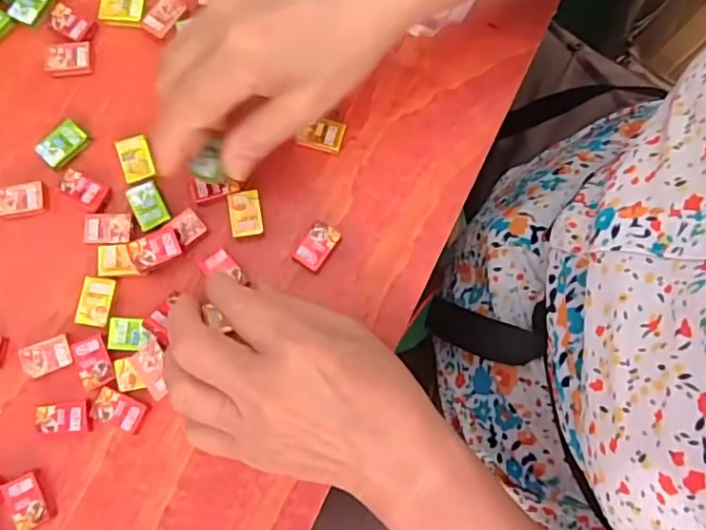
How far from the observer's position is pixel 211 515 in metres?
0.288

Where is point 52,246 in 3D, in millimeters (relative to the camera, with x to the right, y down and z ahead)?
(-164, -10, 312)

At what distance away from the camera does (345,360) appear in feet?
0.811

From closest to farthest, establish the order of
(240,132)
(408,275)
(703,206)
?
(703,206) → (240,132) → (408,275)

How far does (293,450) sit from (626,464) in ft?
0.441

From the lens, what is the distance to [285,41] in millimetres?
243

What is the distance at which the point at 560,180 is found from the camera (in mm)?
381

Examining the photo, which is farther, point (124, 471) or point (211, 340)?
point (124, 471)

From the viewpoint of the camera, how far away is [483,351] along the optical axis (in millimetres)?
349

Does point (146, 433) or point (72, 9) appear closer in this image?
point (146, 433)

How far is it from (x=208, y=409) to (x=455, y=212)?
0.172 meters

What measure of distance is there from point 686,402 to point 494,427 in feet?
0.531

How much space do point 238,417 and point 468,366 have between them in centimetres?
18.0

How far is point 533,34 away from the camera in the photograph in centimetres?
34.6

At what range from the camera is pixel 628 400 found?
8.98 inches

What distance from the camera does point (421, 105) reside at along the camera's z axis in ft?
1.109

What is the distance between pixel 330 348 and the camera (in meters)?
0.247

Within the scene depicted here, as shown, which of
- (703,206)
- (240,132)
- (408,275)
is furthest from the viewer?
(408,275)

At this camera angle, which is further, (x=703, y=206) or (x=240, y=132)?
(x=240, y=132)

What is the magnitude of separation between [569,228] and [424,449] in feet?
0.465

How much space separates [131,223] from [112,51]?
0.107 m

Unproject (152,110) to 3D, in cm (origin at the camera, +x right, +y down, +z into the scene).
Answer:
(-11.3, -8.7, 32.4)

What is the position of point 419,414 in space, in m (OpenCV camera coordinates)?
(0.029, 0.066, 0.255)
